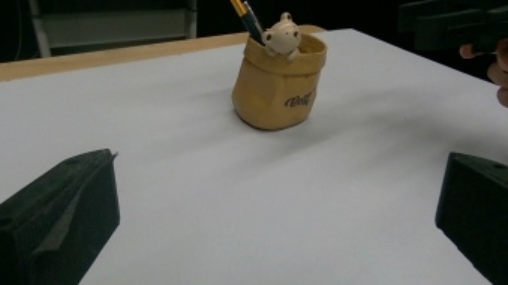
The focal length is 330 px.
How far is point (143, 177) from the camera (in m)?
0.247
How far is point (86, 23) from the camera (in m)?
1.531
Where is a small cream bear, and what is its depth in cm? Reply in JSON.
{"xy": [280, 36], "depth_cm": 25.9}
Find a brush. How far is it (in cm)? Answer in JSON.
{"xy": [240, 6], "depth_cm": 29.5}
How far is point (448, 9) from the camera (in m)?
0.273
